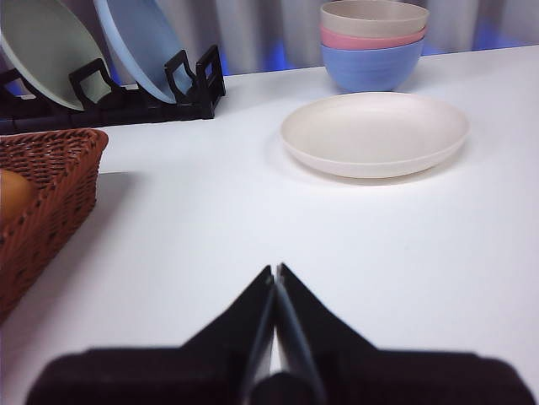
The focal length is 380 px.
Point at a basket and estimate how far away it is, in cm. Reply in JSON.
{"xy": [59, 160], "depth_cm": 38.4}
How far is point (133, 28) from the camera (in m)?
0.551
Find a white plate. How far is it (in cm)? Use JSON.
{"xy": [362, 135], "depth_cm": 45.3}
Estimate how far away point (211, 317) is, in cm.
25.5
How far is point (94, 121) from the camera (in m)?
0.574
